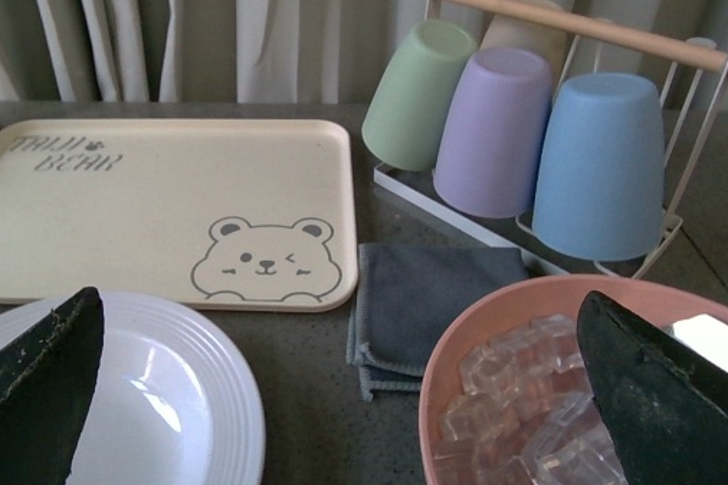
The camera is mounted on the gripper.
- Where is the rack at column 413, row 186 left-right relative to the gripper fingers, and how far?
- Roughly 3.9 in right for the rack at column 413, row 186.
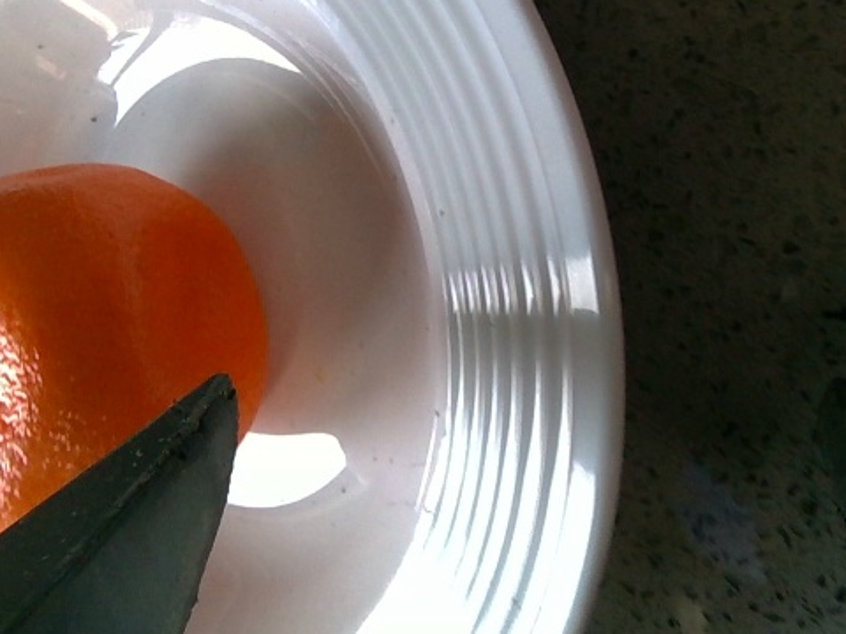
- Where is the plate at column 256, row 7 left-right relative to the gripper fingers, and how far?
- Roughly 2.0 in left for the plate at column 256, row 7.
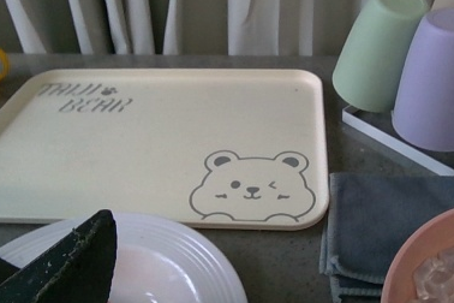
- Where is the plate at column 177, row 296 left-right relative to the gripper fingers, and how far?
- Roughly 3.1 in left for the plate at column 177, row 296.
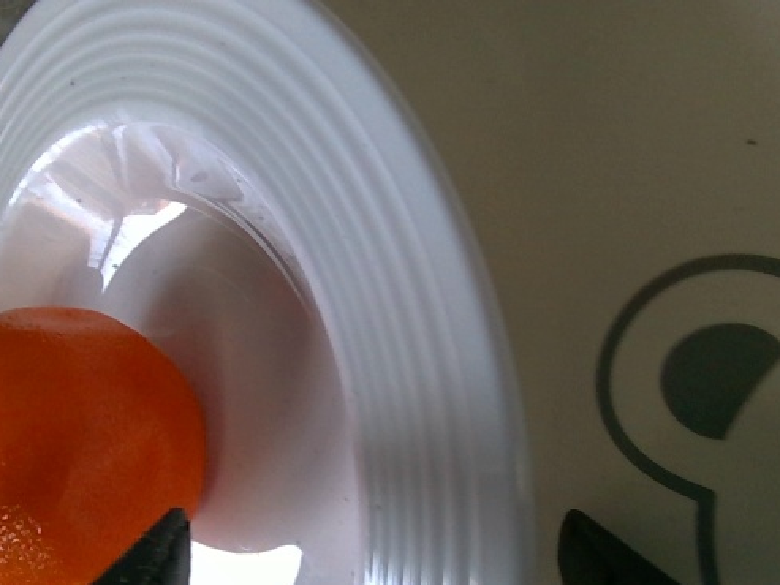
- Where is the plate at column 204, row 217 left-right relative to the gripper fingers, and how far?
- Roughly 1.4 in left for the plate at column 204, row 217.
